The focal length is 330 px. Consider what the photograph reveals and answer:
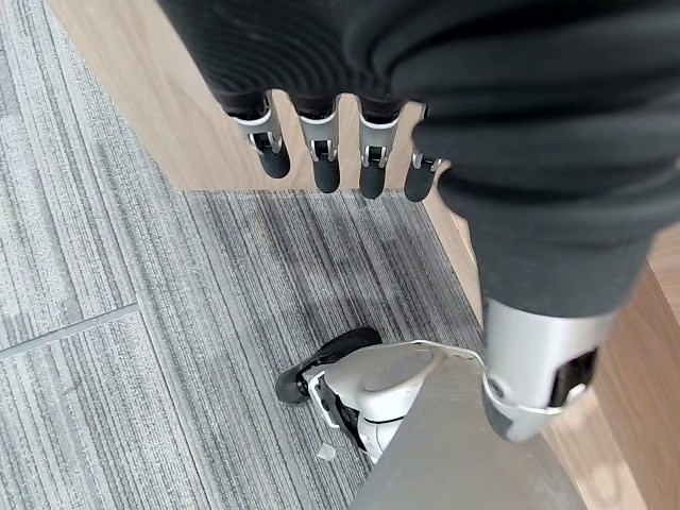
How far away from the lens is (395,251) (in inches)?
23.81

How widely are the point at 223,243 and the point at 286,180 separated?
0.488 ft

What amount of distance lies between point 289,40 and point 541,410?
0.299 ft

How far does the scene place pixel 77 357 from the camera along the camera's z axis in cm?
48.4

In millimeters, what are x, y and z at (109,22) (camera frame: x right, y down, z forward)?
(-173, -183, 246)

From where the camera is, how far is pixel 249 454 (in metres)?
0.499

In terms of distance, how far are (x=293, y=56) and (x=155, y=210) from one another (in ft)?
1.865

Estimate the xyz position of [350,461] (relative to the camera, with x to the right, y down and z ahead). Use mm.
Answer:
(5, 293, 520)

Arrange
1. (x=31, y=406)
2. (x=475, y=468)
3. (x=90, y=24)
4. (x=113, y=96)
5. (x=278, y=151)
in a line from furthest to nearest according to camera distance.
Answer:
(x=31, y=406)
(x=113, y=96)
(x=90, y=24)
(x=278, y=151)
(x=475, y=468)

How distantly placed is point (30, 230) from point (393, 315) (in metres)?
0.580

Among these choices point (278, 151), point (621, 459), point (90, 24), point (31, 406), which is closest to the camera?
point (278, 151)

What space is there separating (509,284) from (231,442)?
54.2 cm

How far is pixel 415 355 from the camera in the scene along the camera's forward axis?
0.276 meters

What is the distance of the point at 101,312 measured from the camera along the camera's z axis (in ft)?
1.649

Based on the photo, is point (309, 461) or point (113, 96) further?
point (309, 461)

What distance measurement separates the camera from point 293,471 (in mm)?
505

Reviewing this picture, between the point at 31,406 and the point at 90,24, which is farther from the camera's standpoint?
the point at 31,406

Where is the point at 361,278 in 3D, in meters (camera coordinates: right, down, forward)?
(0.026, 0.011, 0.582)

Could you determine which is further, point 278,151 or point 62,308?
point 62,308

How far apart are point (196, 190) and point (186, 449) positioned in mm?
400

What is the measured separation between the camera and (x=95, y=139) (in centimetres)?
55.0

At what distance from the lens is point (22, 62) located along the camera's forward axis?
557 mm

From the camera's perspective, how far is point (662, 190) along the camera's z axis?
0.045m
